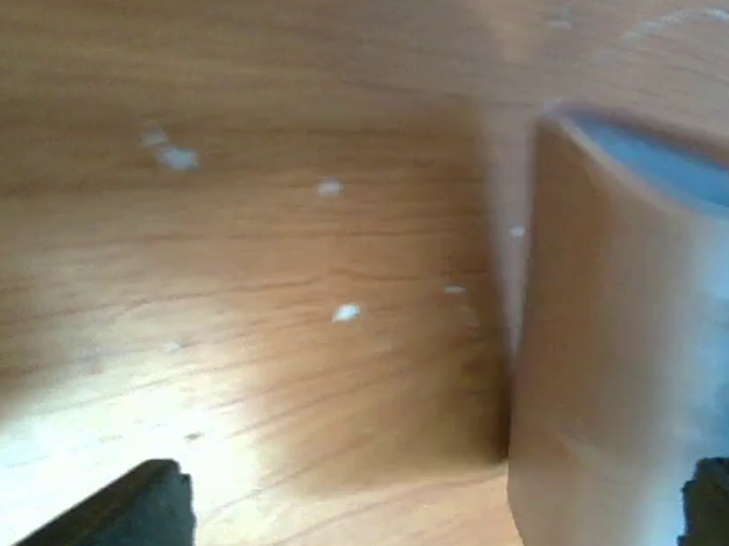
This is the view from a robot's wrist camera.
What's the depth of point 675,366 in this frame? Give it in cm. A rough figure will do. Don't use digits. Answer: eleven centimetres
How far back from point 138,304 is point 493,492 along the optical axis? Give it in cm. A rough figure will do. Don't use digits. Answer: seven centimetres
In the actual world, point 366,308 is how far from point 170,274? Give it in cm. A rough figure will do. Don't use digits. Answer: five centimetres
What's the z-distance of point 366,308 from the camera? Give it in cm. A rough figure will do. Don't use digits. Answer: fifteen centimetres
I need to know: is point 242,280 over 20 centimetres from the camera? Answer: nope
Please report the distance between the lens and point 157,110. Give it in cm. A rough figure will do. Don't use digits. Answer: eleven centimetres
